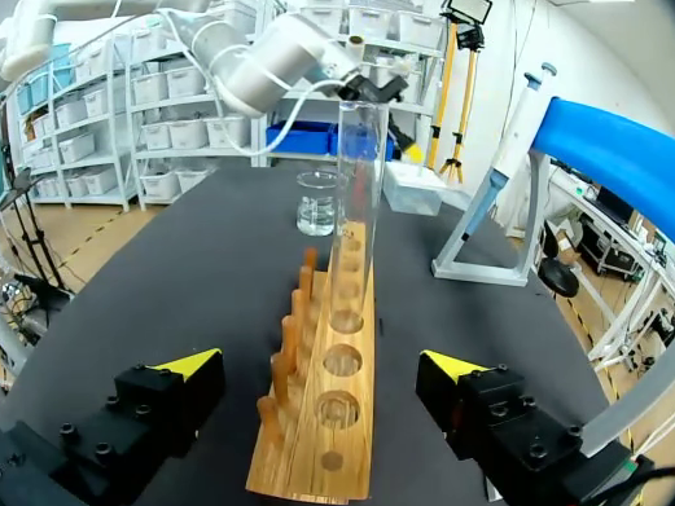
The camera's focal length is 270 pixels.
Q1. Range to the spot at pixel (236,320)?
A1. I'd estimate 261 mm.

Q2. Let me know the depth of the spot at pixel (93,268).
A2. The spot at pixel (93,268) sits about 1308 mm away.

Q3. I'm trying to figure out if the spot at pixel (266,66) or the spot at pixel (360,273) is closer to the camera. Which?
A3. The spot at pixel (360,273).

Q4. What's the range from the camera to the spot at pixel (158,210)?
A4. Its depth is about 2032 mm.

Q5. the camera and the spot at pixel (298,197) more than 1200 mm apart? Write 1 for yes and 0 for no.
A5. 0

Q6. Compute the depth of the spot at pixel (251,417) in camera coordinates.
A6. The camera is 178 mm from the spot at pixel (251,417).

Q7. I need the actual distance from the spot at pixel (158,210) to the spot at pixel (93,268), not the on-screen one.
A7. approx 875 mm

